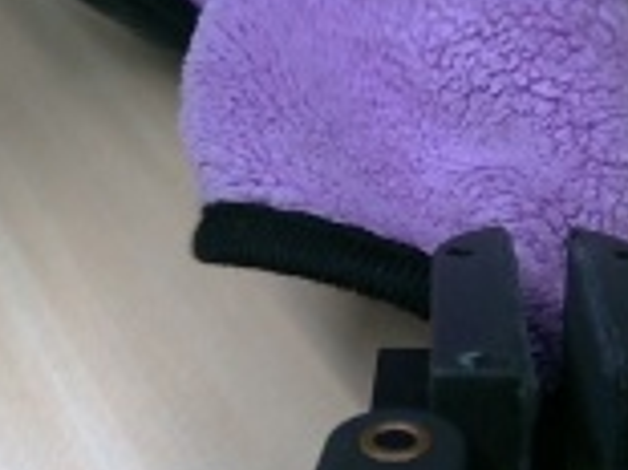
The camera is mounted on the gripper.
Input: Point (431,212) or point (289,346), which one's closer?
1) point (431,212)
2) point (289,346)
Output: 1
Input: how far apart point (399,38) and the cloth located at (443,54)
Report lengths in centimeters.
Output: 0.9 centimetres
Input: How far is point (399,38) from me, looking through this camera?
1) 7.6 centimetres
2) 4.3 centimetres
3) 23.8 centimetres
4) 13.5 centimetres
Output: 4
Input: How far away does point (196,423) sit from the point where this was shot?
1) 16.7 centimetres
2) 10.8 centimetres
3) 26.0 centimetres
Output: 1
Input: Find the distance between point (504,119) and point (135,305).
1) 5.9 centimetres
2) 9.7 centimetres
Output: 2
